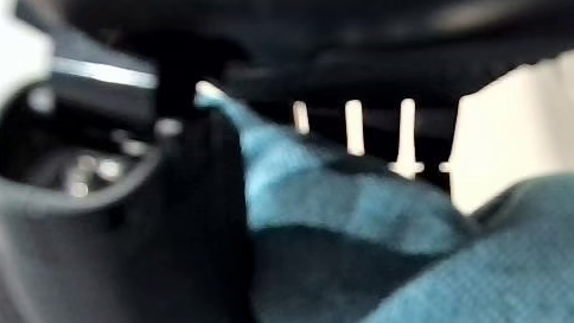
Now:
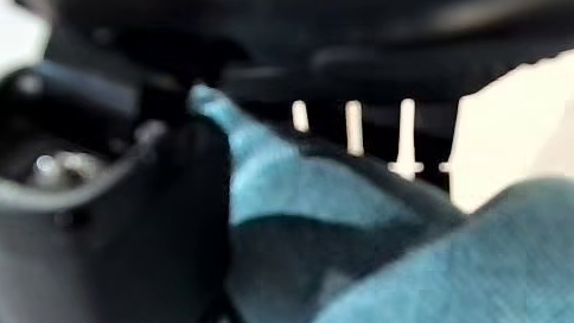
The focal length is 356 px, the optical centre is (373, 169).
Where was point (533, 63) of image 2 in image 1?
on the gripper
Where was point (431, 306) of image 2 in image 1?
moved
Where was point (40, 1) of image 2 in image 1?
on the gripper
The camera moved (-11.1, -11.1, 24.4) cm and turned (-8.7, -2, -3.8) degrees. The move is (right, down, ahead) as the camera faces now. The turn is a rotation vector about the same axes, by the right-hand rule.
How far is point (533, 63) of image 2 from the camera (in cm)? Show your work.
In image 1: it moves with the camera, so can't triangulate
Estimated depth ≈ 6.9 cm
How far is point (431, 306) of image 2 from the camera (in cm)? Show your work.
In image 1: it moved, so can't triangulate
Estimated depth ≈ 7.4 cm
